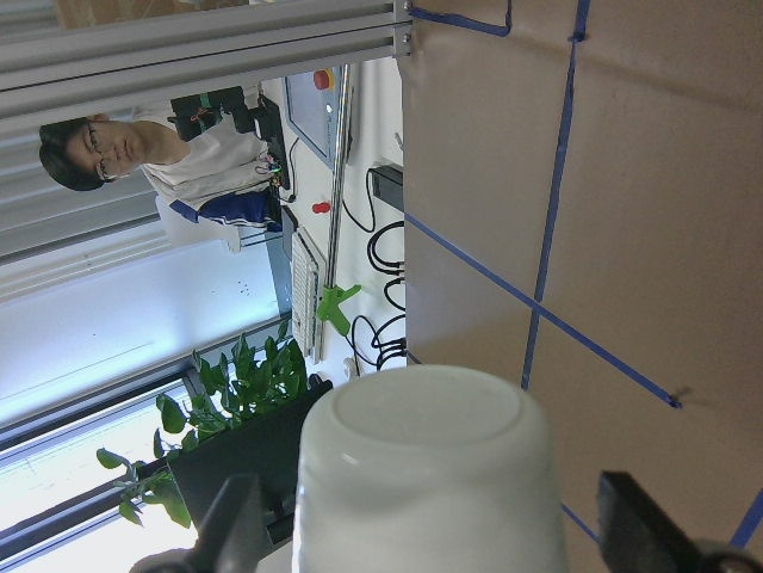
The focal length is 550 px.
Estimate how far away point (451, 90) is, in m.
0.556
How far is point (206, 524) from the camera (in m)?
0.121
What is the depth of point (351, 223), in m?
1.031
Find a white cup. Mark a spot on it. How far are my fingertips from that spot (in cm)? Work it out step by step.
Where the fingertips would meet: at (424, 486), depth ≈ 16.0 cm
White cup: at (427, 474), depth ≈ 10.9 cm
Forward = object depth - fingertip depth = 10.9 - 16.0 = -5.1 cm
Right of the fingertips ≈ -0.3 cm
Down from the fingertips ≈ -2.1 cm
Total distance = sqrt(forward^2 + right^2 + down^2) = sqrt((-5.1)^2 + (-0.3)^2 + (-2.1)^2) = 5.5 cm
